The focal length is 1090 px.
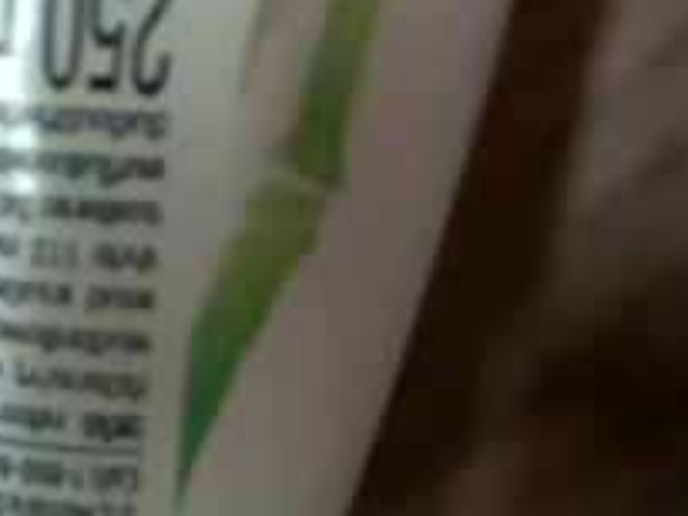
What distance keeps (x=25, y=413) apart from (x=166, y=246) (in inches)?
0.44

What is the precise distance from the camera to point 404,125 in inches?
2.39

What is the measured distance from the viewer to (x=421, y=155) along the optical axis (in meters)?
0.06

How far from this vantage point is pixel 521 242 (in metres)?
0.14

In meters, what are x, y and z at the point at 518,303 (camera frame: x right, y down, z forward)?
(0.020, 0.006, 0.139)

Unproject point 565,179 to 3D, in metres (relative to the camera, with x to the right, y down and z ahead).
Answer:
(0.025, -0.009, 0.139)

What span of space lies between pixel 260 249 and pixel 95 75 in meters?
0.01

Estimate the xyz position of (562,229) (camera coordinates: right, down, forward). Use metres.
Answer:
(0.024, -0.003, 0.139)

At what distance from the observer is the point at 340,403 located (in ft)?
0.21

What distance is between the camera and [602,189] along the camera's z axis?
138mm

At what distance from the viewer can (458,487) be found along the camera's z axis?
0.14 m

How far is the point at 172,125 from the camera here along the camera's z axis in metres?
0.05

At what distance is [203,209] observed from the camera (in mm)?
54

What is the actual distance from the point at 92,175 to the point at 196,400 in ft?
0.04

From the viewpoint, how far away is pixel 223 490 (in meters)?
0.06
